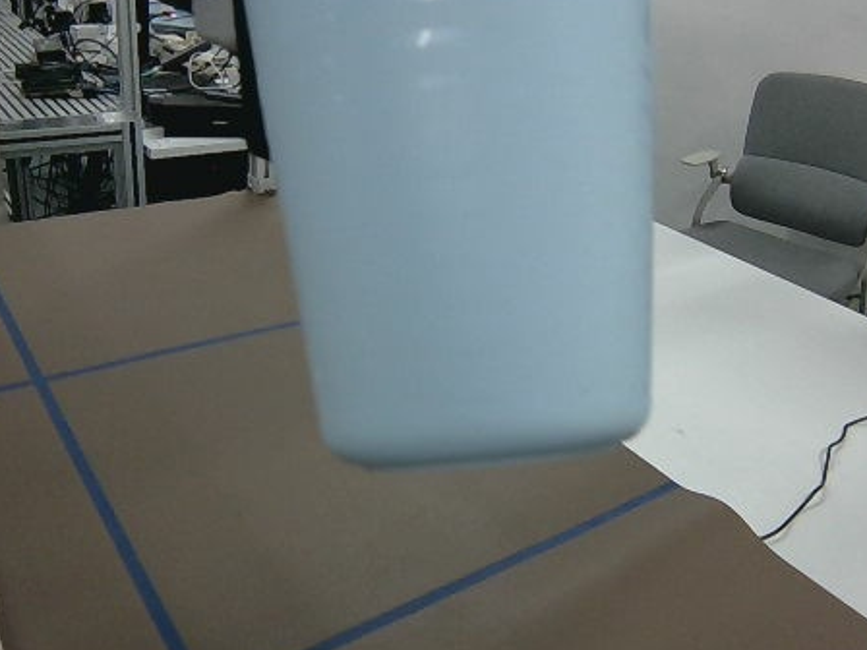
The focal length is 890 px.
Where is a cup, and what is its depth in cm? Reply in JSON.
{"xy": [449, 37], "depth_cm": 13.7}
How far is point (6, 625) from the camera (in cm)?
54.7
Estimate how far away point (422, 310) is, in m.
0.143
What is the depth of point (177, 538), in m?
0.631
